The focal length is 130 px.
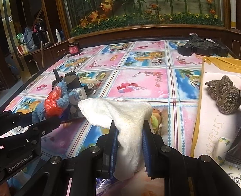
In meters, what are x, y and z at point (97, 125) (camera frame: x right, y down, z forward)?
(-0.025, 0.029, 0.137)

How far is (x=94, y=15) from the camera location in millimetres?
1190

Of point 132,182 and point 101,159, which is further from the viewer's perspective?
point 132,182

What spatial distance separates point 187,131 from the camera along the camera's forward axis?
0.175m

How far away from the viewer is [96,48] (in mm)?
635

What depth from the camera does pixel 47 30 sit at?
135.5 cm

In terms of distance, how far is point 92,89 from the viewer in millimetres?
317

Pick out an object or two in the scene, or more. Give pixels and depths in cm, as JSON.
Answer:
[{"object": "white towel", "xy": [125, 119], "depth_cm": 11.1}, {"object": "yellow box", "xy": [234, 64], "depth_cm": 22.6}]

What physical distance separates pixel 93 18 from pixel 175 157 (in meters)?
1.485

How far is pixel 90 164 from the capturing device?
6.8cm

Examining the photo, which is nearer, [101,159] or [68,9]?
[101,159]

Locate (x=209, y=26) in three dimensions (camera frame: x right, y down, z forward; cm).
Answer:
(84.4, -67.7, 90.6)

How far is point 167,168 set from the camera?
6.4 centimetres

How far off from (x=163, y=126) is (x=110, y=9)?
1.335 metres

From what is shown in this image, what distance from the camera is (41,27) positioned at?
1427mm

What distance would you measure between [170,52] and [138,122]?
0.396m

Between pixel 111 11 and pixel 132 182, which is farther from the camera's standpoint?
pixel 111 11

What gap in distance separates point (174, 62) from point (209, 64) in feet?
0.370
